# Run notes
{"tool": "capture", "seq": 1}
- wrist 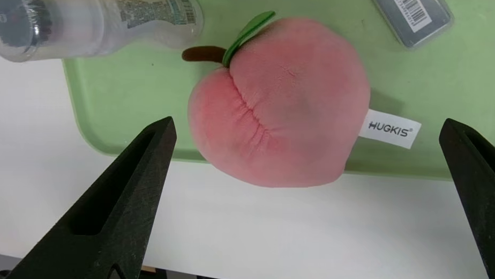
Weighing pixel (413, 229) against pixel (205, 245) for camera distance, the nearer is pixel (413, 229).
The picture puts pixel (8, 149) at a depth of 0.426 m.
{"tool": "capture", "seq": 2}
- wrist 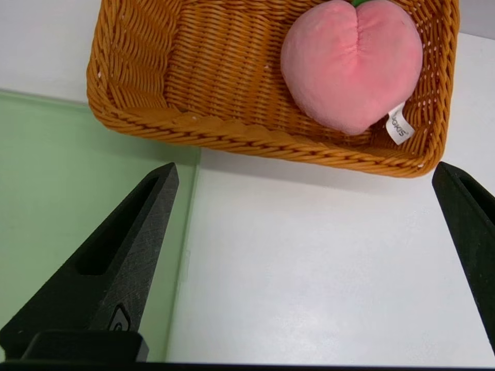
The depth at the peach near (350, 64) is 0.262 m.
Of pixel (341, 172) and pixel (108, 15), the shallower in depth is pixel (108, 15).
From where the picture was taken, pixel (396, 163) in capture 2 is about 0.266 m away.
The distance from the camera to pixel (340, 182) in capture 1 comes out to 0.293 m.
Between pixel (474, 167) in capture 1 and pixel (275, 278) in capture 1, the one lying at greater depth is pixel (275, 278) in capture 1.
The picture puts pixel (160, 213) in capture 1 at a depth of 0.375 m.
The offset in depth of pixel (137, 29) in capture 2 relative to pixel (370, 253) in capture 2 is -0.051 m.
